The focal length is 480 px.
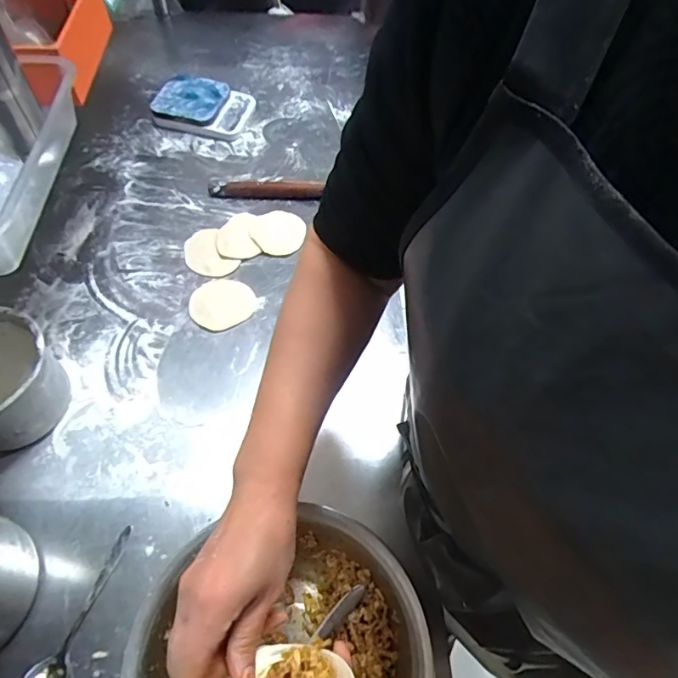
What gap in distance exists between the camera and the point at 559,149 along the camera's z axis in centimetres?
18.2

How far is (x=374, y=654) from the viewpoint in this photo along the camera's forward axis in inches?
18.55

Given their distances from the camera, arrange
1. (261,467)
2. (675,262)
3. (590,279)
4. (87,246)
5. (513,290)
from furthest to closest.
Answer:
1. (87,246)
2. (261,467)
3. (513,290)
4. (590,279)
5. (675,262)

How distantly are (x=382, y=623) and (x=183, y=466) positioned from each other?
303mm

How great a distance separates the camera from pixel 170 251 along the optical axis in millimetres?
798

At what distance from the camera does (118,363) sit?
0.69 metres

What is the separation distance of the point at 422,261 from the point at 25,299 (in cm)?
72.1

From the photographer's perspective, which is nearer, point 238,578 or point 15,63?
point 238,578

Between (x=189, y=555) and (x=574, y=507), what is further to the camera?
(x=189, y=555)

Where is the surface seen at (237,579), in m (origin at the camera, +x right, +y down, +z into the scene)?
(-0.066, 0.156, 0.310)

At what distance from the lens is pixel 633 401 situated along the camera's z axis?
7.13 inches

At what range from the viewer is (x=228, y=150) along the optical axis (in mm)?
927

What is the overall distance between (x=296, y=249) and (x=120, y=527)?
1.580ft

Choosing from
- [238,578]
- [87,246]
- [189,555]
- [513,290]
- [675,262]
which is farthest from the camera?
[87,246]

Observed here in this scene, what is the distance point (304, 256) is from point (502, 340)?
228 mm

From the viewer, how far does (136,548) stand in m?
0.56

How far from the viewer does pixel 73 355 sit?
2.272 feet

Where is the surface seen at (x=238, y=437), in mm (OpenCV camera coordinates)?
(-136, 132, 645)

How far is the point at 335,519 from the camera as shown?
0.50 m

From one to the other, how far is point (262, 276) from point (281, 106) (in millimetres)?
444

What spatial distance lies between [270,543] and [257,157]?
2.555ft

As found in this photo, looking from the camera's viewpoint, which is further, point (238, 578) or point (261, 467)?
point (261, 467)

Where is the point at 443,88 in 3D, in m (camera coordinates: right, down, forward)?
(0.047, -0.113, 0.216)
